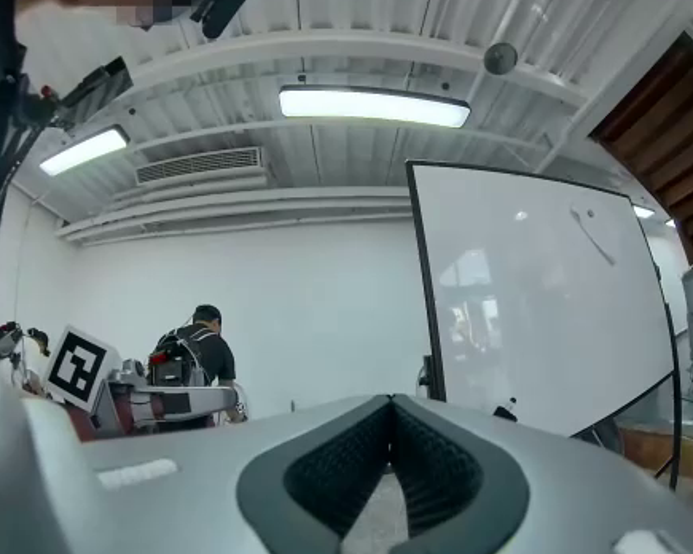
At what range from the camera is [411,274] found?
2.457 meters

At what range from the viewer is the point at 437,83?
1.375 metres

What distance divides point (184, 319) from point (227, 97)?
6.984 ft

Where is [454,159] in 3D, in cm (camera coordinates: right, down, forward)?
(106.5, -120.9, 213.4)

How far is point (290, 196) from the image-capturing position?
2.200m

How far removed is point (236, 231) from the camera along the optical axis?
2.685 m

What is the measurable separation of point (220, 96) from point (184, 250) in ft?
5.889

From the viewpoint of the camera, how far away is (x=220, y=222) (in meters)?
2.653

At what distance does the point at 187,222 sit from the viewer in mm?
2686

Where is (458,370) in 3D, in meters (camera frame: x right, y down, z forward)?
(0.258, 0.224, 0.506)

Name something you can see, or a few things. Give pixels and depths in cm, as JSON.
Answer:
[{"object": "eraser", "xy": [507, 411], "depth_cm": 39.5}]

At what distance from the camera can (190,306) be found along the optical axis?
8.010 feet

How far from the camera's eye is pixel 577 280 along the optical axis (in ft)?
1.845

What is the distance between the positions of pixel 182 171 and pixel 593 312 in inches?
116.23

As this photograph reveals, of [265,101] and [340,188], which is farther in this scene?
[340,188]

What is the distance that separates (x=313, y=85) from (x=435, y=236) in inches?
49.74

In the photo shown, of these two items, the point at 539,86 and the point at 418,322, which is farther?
the point at 418,322

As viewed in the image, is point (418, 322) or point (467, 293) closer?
point (467, 293)
